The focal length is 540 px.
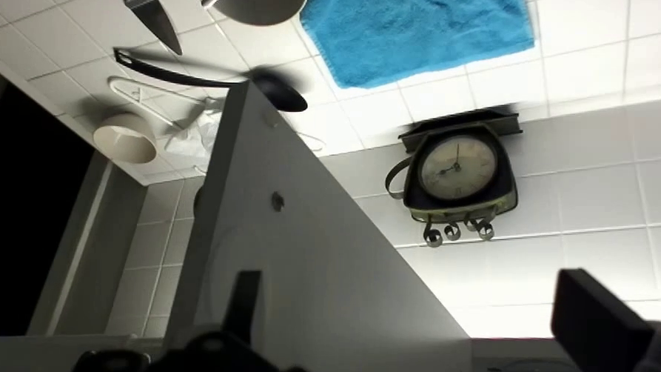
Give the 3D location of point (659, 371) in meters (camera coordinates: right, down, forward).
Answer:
(0.059, 0.033, 0.098)

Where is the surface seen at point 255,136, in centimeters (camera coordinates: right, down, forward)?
(-3.3, -2.2, 24.0)

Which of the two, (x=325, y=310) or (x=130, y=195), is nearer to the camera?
(x=325, y=310)

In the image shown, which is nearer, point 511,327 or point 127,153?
point 511,327

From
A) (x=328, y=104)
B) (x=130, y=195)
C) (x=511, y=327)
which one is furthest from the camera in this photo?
(x=130, y=195)

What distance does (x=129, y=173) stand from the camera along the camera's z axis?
127.5 cm

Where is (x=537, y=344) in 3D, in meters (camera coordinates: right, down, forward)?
(0.200, 0.153, 0.526)

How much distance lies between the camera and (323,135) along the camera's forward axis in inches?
42.16

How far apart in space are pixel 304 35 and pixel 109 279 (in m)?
0.741

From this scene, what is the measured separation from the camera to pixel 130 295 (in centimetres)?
116.1

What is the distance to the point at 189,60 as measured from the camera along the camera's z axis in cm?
92.2

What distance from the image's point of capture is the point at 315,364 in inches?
9.58

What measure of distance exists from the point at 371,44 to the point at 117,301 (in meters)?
0.782

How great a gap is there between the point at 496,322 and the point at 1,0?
0.915m

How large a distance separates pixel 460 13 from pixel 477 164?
0.818 ft

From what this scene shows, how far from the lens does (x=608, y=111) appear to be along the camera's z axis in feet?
3.064

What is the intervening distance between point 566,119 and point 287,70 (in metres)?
0.482

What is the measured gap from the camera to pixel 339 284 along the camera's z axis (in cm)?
28.7

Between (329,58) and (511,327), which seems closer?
(511,327)

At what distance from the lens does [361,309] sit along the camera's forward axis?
307mm

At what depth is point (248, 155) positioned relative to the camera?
23.2 centimetres

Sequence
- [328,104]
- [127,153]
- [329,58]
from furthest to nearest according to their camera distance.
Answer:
[127,153], [328,104], [329,58]

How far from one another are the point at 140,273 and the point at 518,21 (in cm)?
89.5
